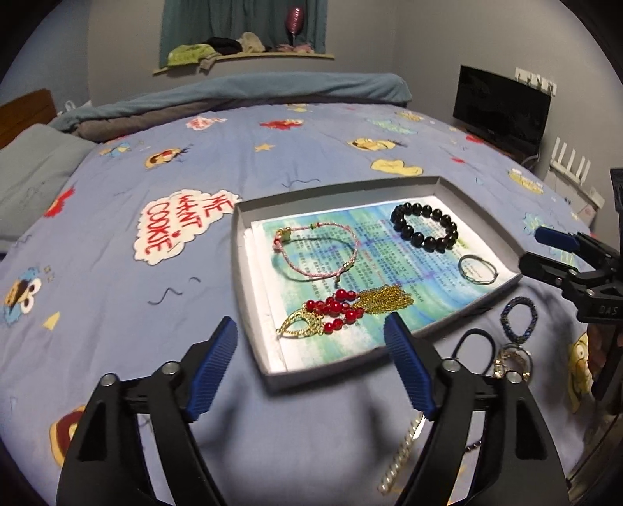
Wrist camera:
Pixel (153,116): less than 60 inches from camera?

Yes.

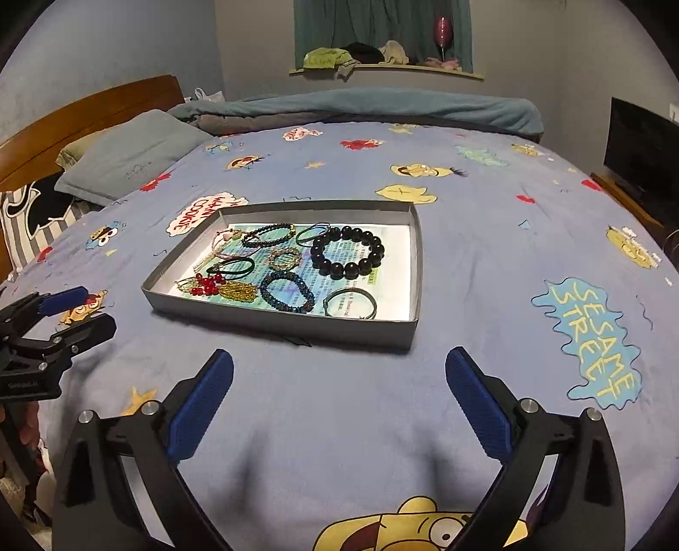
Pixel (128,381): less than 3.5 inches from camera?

No.

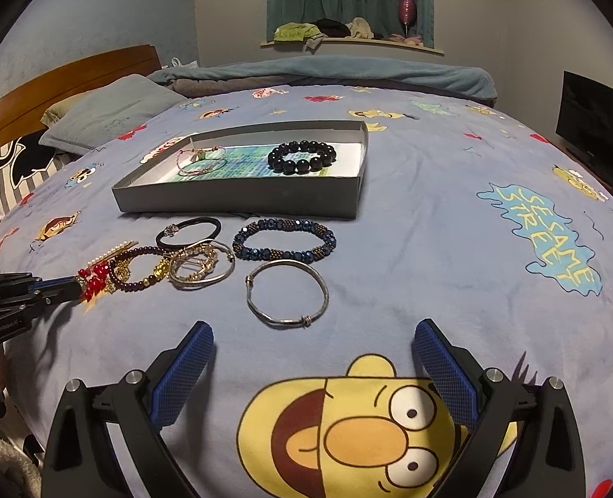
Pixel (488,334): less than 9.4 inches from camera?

Yes.

